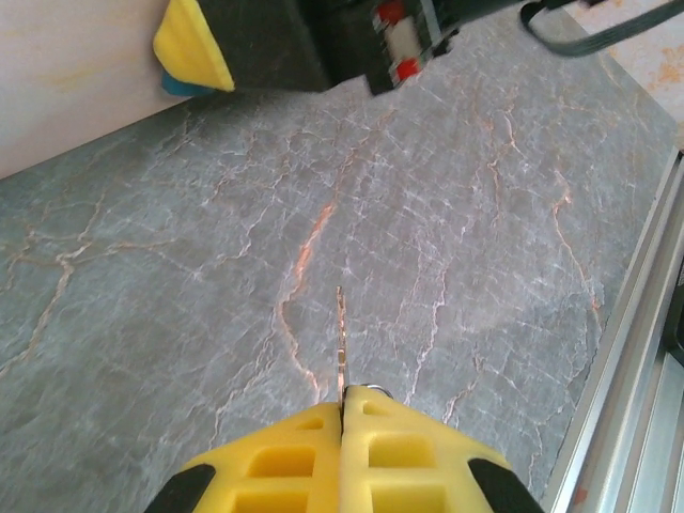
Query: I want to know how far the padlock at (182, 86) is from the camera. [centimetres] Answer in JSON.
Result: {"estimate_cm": 17}
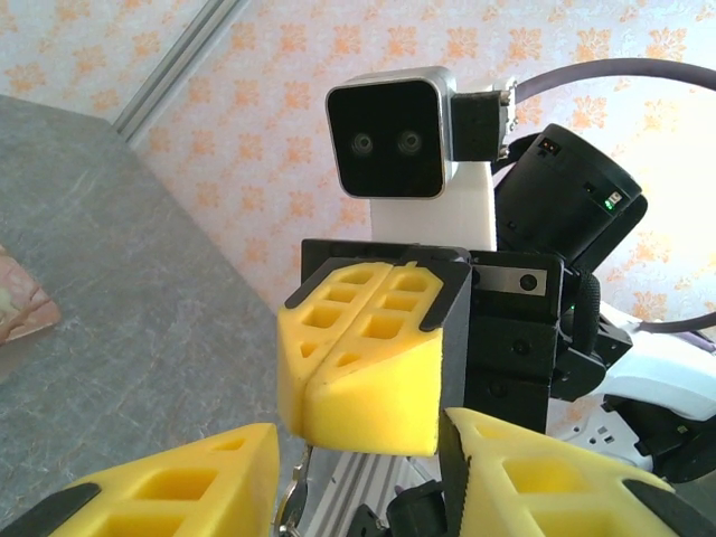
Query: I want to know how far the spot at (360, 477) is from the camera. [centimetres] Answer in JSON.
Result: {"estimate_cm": 63}
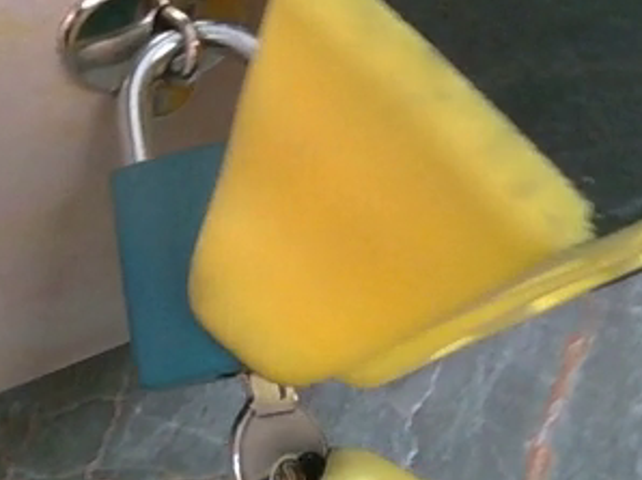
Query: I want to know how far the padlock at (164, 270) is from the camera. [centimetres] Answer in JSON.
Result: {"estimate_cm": 9}
